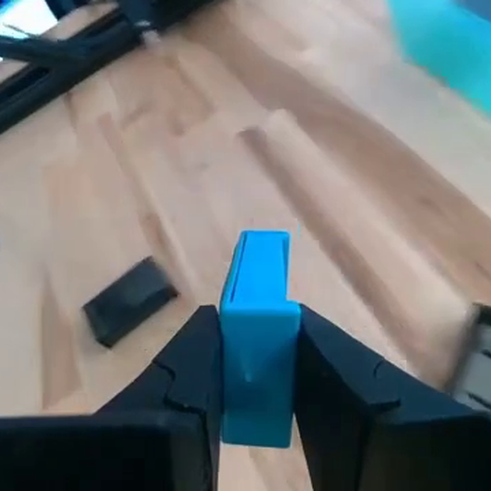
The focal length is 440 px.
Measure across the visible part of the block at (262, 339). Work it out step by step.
Actual span ≈ 1.5 cm
Endpoints: (222, 339), (296, 339)
Span in pixels = 296 - 222 = 74 px
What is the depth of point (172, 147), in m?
0.389
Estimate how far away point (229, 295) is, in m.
0.095
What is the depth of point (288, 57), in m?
0.396
